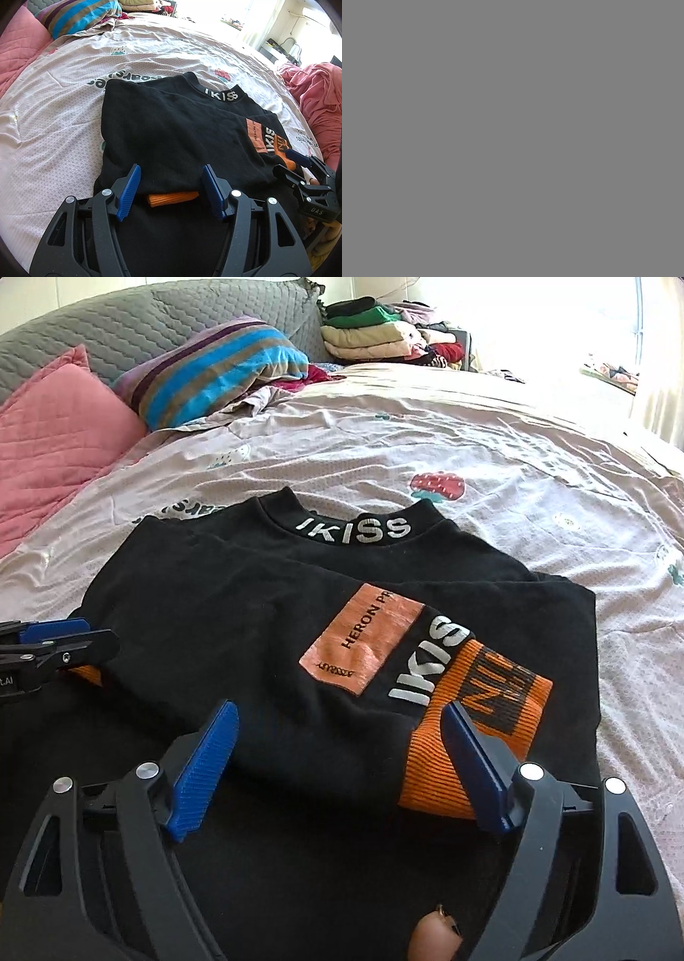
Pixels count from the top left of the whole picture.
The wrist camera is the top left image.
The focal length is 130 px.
Between the spot at 90,188 and the spot at 141,107, the one more in the foreground is the spot at 90,188.
Taking the spot at 157,88 as the reference, the spot at 127,57 is farther away by 2.2 inches.
The spot at 200,151 lies at roughly 5.4 inches from the camera.
The estimated depth of the spot at 235,40 from the camera is 42.9 inches.
Straight-line distance, the spot at 127,57 to the spot at 157,88: 5.7 inches.
Relative to the camera, the spot at 95,178 sits at a depth of 4.5 inches.
The segment joining the spot at 95,178 and the spot at 141,107 has a length of 3.8 inches.
